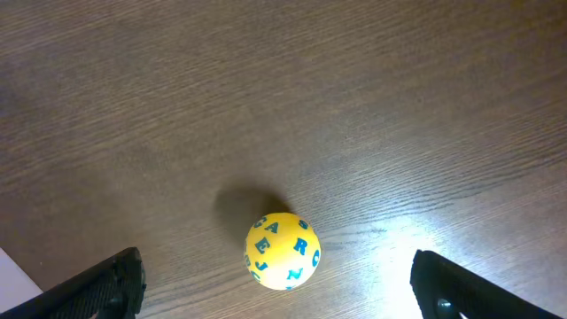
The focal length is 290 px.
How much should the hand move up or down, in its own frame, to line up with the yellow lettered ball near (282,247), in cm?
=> 8.8 centimeters down
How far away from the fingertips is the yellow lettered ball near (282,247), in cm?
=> Approximately 13.7 centimeters
